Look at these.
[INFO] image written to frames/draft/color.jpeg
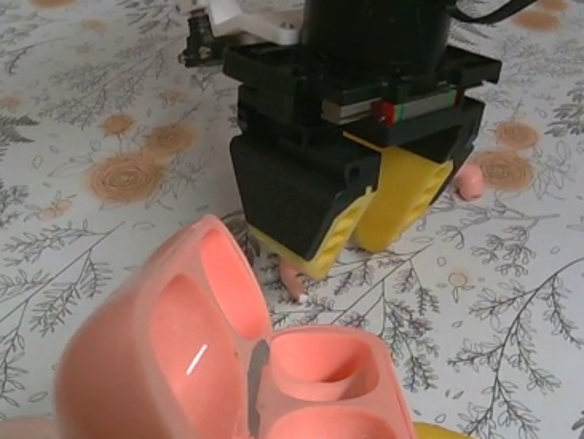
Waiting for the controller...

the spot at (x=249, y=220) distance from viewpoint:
10 inches
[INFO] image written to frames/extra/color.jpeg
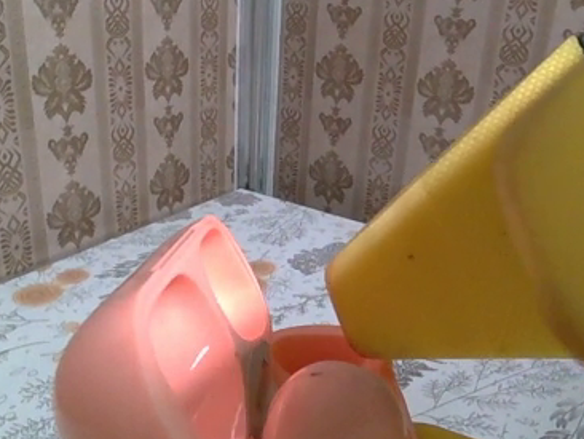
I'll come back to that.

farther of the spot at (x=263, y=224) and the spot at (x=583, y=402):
the spot at (x=263, y=224)
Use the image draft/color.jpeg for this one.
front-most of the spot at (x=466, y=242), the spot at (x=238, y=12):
the spot at (x=238, y=12)
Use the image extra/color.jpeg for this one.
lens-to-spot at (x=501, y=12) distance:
26 inches
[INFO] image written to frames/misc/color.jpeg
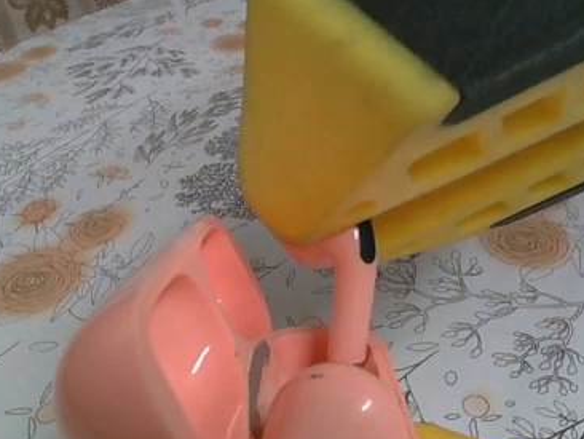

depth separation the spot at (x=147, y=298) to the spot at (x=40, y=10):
21 inches
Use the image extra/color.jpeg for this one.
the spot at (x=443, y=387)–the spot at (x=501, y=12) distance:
16 inches
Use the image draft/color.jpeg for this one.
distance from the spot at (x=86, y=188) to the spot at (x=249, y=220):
5 inches
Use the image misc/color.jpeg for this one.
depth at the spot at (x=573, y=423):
8 inches
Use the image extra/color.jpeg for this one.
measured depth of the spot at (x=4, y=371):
18 inches
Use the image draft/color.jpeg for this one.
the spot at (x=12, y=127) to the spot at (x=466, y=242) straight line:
11 inches
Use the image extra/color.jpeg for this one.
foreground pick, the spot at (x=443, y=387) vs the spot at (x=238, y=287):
the spot at (x=238, y=287)
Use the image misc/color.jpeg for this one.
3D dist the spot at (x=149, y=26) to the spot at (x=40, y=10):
5 inches
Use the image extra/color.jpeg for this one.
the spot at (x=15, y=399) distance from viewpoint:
16 inches
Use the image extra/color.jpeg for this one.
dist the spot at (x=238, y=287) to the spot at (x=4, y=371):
16 inches
